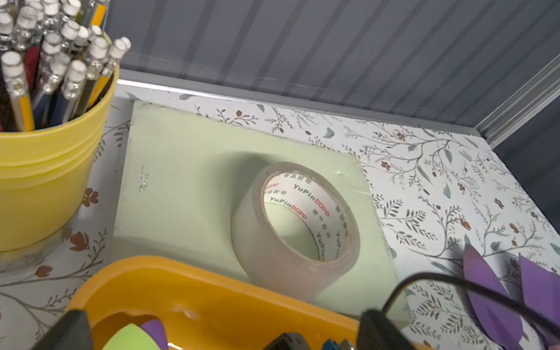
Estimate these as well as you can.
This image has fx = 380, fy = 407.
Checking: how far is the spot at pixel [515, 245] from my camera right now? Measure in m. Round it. It's 0.61 m away.
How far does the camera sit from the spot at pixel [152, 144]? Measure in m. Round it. Estimated at 0.33 m.
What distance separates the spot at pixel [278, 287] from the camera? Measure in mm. Depth: 309 mm.
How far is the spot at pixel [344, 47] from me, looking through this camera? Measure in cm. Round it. It's roughly 55 cm from the lens.
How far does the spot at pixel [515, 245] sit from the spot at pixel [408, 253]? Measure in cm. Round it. About 21 cm.
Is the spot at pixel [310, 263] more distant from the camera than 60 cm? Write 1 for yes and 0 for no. 0
